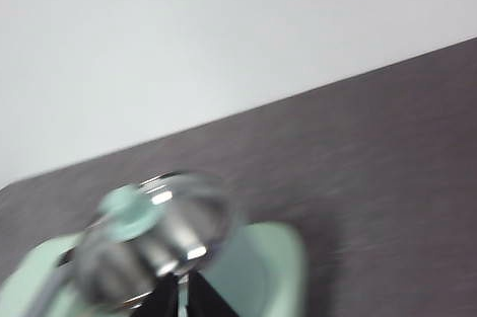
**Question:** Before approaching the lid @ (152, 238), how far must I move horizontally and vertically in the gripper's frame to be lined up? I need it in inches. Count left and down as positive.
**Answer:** [+0.9, +4.5]

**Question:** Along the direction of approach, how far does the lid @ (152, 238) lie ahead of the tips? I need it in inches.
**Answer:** 9.2

